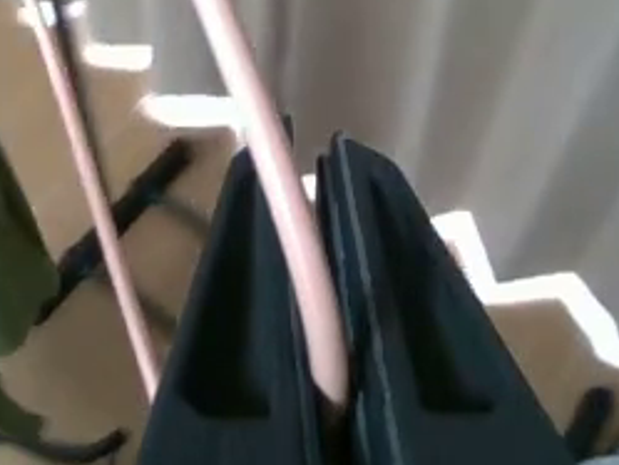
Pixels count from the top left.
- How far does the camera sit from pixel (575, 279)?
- 118.1 centimetres
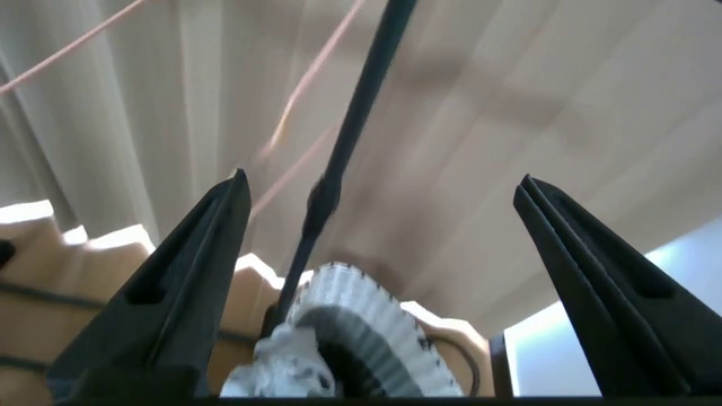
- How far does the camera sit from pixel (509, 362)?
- 111.1 centimetres
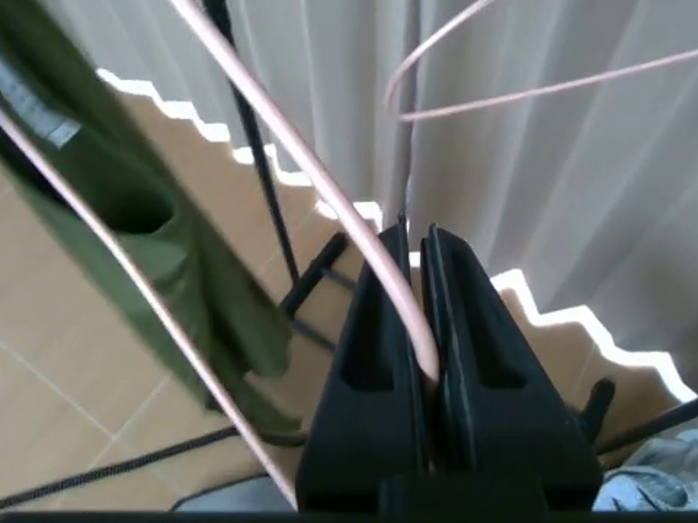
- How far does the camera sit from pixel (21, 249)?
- 130.2 centimetres
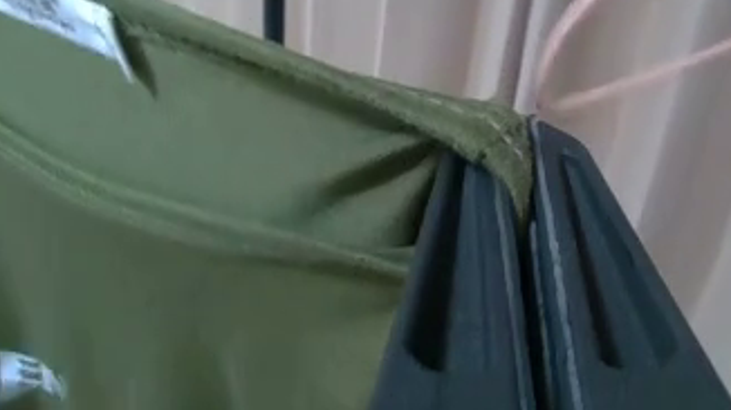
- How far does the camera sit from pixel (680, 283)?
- 80.2 centimetres
